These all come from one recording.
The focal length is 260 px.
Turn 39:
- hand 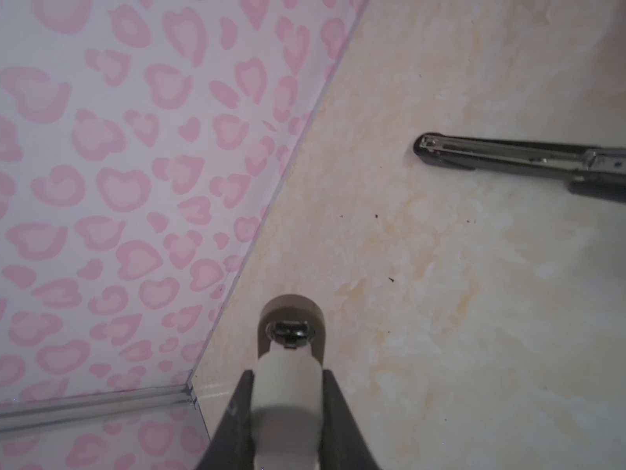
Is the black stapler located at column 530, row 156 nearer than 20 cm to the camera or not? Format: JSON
{"answer": false}

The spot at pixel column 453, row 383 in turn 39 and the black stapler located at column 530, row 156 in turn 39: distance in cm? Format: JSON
{"answer_cm": 20.9}

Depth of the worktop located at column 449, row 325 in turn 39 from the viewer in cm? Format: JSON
{"answer_cm": 28.7}

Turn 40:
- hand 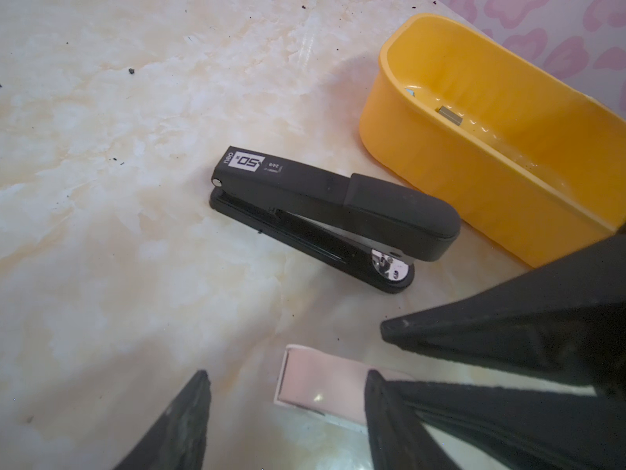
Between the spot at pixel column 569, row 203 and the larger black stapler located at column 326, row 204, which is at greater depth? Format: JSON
{"answer": "spot at pixel column 569, row 203"}

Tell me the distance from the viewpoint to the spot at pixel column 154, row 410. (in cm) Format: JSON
{"answer_cm": 12.1}

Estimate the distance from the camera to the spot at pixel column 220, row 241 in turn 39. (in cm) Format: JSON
{"answer_cm": 51.8}

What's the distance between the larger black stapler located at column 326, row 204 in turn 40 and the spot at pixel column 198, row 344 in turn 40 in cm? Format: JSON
{"answer_cm": 10.2}

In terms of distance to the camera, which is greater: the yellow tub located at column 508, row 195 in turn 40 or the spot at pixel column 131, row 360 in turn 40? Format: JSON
{"answer": "yellow tub located at column 508, row 195 in turn 40"}

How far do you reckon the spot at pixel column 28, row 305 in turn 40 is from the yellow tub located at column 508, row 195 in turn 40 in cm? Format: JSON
{"answer_cm": 30.2}

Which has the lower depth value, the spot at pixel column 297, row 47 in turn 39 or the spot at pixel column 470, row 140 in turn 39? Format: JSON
{"answer": "spot at pixel column 470, row 140 in turn 39"}

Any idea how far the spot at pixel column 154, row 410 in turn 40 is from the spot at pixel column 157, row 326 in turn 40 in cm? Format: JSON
{"answer_cm": 3.7}

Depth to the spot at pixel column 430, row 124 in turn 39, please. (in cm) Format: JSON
{"answer_cm": 35.0}

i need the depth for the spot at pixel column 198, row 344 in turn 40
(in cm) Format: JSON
{"answer_cm": 14.0}

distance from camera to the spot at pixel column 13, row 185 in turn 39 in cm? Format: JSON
{"answer_cm": 30.1}

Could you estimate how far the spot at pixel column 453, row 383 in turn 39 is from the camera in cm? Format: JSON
{"answer_cm": 27.3}

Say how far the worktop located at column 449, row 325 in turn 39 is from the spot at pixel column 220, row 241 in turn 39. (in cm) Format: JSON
{"answer_cm": 40.8}

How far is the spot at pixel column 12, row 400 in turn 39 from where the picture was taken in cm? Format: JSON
{"answer_cm": 38.9}

